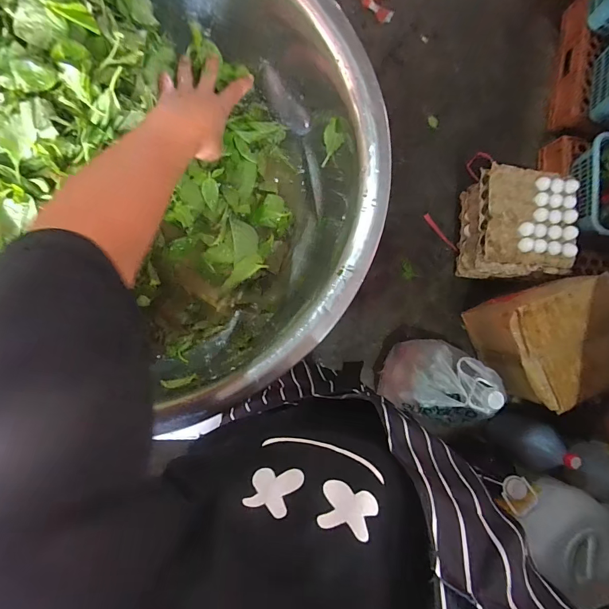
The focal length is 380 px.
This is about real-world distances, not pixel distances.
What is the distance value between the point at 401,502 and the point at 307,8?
0.464m

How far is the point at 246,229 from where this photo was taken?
516 millimetres

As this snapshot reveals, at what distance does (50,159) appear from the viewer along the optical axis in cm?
38.9

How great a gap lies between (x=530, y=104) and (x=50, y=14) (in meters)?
1.436

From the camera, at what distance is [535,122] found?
129.6 centimetres

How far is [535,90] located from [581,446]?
1.163 meters

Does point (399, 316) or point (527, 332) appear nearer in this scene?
point (527, 332)

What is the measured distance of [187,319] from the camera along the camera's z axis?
0.502 meters

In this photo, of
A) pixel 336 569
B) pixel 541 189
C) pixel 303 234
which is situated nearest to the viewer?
pixel 336 569

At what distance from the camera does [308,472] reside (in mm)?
205

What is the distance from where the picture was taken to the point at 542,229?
111.3 centimetres

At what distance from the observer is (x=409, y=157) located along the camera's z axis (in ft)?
3.829

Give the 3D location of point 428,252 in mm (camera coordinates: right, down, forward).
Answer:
(391, -164, 1209)

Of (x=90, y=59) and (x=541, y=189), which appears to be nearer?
(x=90, y=59)

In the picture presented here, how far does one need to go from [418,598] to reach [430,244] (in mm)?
1151

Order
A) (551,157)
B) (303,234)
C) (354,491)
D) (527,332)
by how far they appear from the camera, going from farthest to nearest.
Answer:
(551,157)
(527,332)
(303,234)
(354,491)

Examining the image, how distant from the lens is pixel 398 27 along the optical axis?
1.315m

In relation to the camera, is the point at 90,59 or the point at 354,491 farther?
the point at 90,59

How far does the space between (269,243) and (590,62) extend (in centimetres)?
132.8

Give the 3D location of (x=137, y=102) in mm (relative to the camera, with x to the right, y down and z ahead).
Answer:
(-185, -224, 424)

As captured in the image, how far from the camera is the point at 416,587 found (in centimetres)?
15.8

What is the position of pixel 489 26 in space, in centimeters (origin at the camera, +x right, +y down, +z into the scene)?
(62.2, -93.6, 128.4)

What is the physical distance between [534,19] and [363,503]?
5.366ft
